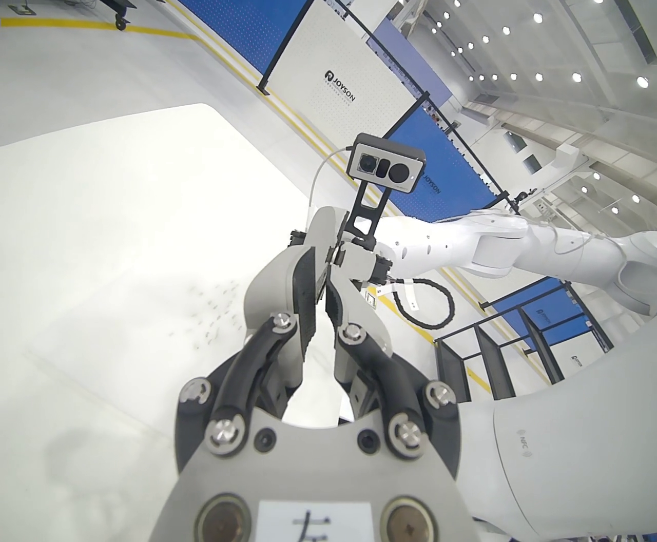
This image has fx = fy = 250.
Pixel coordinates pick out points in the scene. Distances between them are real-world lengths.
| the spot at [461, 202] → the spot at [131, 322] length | 3.56m. |
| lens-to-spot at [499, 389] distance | 1.70m. |
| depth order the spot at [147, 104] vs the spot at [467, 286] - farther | The spot at [467, 286]. |
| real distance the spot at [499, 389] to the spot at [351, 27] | 3.44m. |
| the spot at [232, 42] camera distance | 2.56m. |
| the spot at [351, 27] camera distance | 2.28m. |
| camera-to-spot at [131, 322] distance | 0.27m. |
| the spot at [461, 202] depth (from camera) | 3.06m. |
